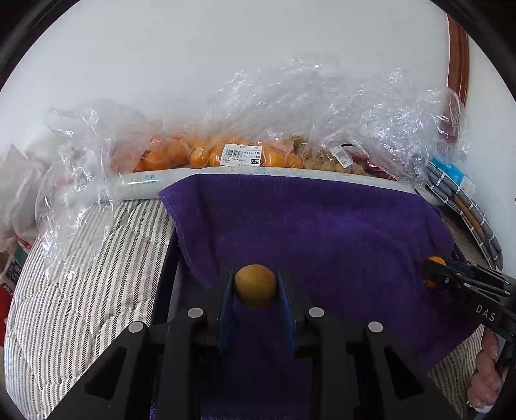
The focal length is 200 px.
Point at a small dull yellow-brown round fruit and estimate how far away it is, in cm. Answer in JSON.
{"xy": [255, 284], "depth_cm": 10.6}
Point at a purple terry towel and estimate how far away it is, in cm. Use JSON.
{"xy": [322, 226], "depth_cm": 20.0}
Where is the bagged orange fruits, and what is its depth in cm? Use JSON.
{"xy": [170, 153], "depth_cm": 26.6}
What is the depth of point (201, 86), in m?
0.260
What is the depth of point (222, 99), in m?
0.269
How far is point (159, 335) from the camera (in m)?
0.066
